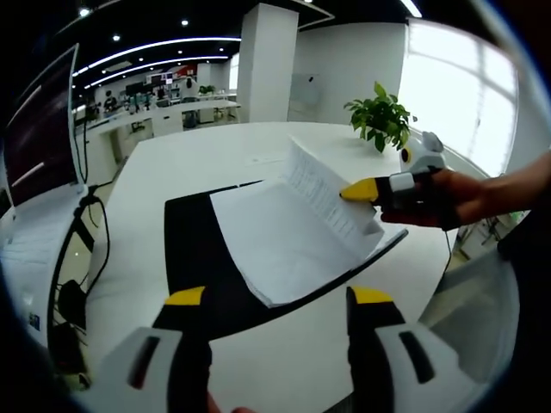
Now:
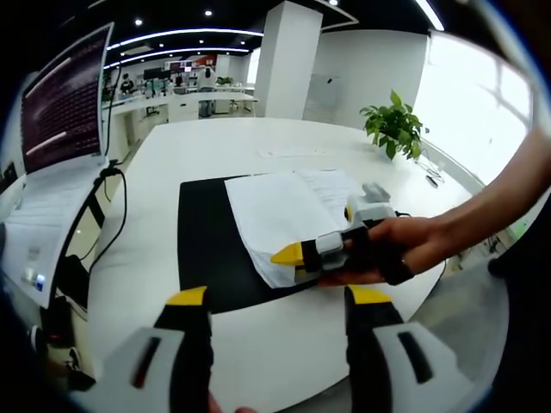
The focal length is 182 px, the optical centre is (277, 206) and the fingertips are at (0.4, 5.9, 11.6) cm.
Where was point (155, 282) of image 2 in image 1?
[148, 310]
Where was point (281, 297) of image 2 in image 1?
[281, 315]
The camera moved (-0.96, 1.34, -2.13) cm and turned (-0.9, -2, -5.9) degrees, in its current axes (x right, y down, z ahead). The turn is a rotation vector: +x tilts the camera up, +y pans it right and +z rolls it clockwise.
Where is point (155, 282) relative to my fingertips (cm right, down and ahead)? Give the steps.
Match in image 1: (148, 310)
Lens distortion: too large to triangulate
Depth ≈ 20.7 cm
Right of the camera ≈ -18.2 cm
Down from the camera ≈ 11.3 cm
Offset = (right, down, depth) − fingertips = (-18.2, 11.3, 20.7) − (0.4, 5.9, 11.6) = (-18.6, 5.4, 9.1) cm
If I closed now, would that point be between the fingertips? no
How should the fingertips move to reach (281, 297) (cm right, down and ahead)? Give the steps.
Match in image 1: (281, 315)
Lens distortion: too large to triangulate
Depth ≈ 23.3 cm
Right of the camera ≈ 0.6 cm
Down from the camera ≈ 12.7 cm
Offset = (right, down, depth) − fingertips = (0.6, 12.7, 23.3) − (0.4, 5.9, 11.6) = (0.2, 6.8, 11.7) cm
If I closed now, would that point be between the fingertips? no
